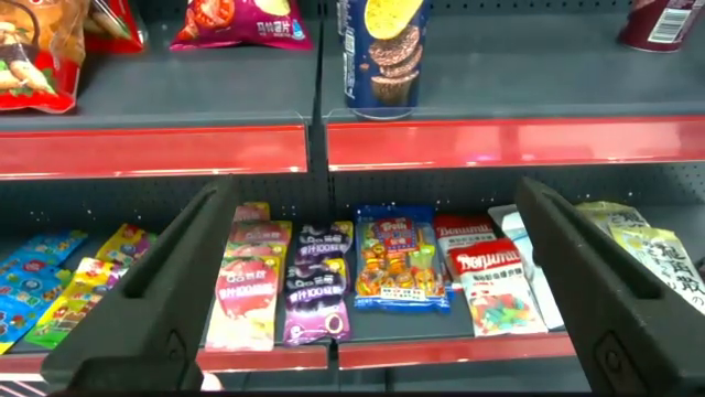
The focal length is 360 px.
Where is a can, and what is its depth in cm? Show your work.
Pixel: (386, 29)
Endpoints: (344, 60), (421, 60)
Span in the image = 421 - 344 = 77 px
Real span ≈ 6.0 cm
Depth = focal length · real span / span in the image = 360 · 6.0 / 77 = 28.1 cm
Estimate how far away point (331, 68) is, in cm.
37.1
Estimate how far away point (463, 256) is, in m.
0.66
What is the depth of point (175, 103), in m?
0.33
